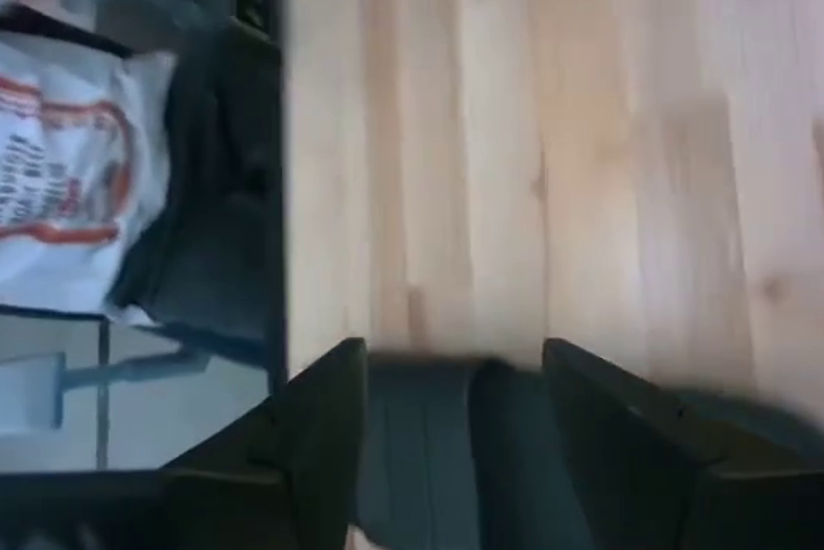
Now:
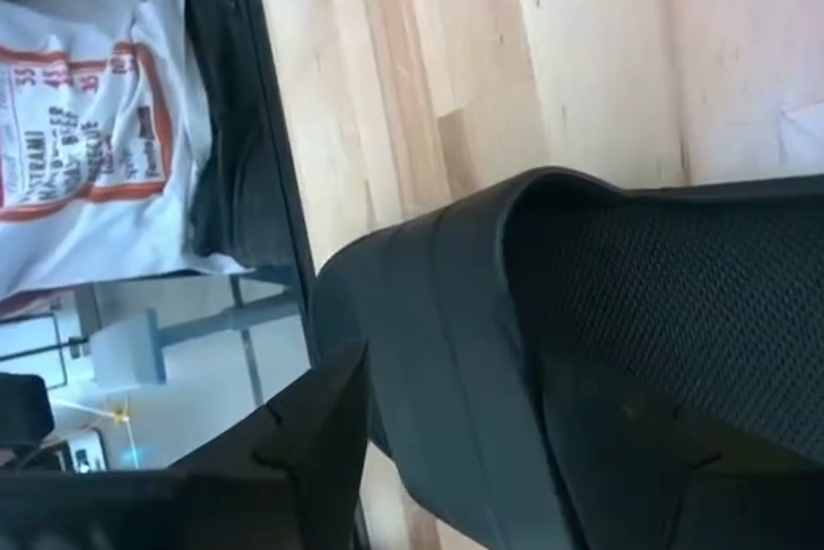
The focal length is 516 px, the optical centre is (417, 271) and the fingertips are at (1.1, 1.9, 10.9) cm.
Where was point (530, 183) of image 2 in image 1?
[482, 365]
